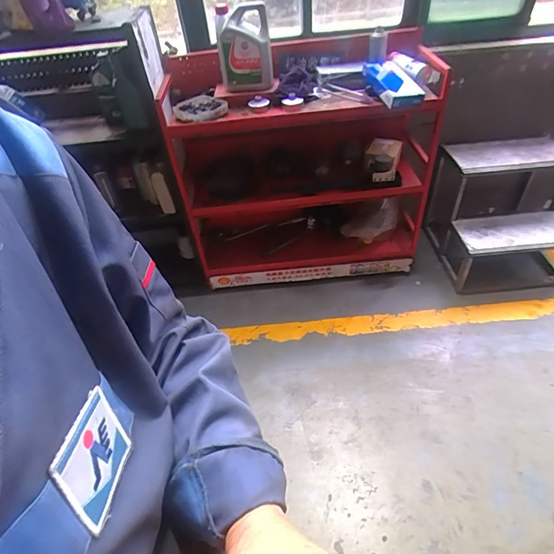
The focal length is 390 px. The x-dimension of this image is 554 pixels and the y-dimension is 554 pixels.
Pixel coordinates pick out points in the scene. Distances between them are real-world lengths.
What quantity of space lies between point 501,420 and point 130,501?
4.772 feet

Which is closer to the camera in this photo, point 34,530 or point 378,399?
point 34,530

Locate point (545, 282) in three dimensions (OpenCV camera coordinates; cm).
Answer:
(122.2, 2.7, 178.9)

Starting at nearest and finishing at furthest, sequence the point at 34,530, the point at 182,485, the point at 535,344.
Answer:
the point at 34,530 < the point at 182,485 < the point at 535,344

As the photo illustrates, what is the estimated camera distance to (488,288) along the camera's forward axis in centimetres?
179.8

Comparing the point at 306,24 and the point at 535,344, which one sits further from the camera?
the point at 535,344

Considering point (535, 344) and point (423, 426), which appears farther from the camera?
point (535, 344)

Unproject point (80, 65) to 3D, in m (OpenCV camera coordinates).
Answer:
(-0.702, -0.755, 1.400)

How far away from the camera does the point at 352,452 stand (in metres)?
1.332

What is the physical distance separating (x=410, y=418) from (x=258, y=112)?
122.6cm

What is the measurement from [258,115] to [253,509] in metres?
1.349

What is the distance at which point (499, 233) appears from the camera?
172.8cm

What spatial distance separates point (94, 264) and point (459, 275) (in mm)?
1786

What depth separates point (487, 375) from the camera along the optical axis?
1465 mm

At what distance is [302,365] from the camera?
1589mm

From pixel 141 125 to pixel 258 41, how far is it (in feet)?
1.627

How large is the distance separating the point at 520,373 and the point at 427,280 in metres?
0.544

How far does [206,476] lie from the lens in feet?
0.939

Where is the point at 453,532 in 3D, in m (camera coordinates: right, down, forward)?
(0.517, 0.747, 1.149)

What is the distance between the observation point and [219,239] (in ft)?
6.346

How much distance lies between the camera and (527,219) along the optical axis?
1.772m

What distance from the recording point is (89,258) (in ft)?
0.828

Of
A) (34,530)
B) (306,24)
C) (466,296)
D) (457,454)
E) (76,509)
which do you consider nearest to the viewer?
(34,530)
